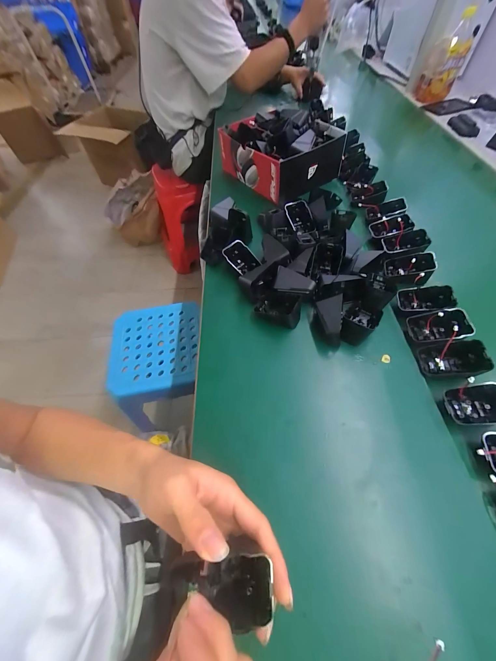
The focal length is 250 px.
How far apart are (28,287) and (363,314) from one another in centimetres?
177.6

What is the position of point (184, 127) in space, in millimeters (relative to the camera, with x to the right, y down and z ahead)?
(-234, -742, 912)

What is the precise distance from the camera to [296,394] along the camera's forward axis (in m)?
0.338

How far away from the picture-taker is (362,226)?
1.697 ft

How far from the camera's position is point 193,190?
114.0 centimetres

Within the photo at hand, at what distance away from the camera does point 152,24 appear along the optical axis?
72.4 cm

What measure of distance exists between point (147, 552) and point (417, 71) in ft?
5.259

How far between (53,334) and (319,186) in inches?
56.95

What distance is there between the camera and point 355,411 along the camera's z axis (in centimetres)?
30.6

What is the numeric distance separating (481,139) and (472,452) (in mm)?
894

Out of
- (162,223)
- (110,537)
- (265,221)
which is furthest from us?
(162,223)

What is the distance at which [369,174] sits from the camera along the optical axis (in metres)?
0.560

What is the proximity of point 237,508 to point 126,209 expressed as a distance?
1.735m

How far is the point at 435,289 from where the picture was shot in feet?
1.208

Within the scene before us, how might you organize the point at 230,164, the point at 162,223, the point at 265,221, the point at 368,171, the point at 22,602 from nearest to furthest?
the point at 22,602 → the point at 265,221 → the point at 368,171 → the point at 230,164 → the point at 162,223

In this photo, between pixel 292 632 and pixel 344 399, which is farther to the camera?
pixel 344 399

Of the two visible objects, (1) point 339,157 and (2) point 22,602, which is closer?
(2) point 22,602

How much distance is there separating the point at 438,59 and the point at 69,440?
139.6cm

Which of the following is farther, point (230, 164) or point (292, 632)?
point (230, 164)

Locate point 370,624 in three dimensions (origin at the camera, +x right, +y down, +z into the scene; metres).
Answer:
(0.102, 0.243, 0.207)

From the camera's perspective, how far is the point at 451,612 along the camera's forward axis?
212 millimetres

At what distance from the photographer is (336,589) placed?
8.69 inches

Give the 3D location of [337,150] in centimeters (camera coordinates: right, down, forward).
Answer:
(18.7, -37.8, 52.3)
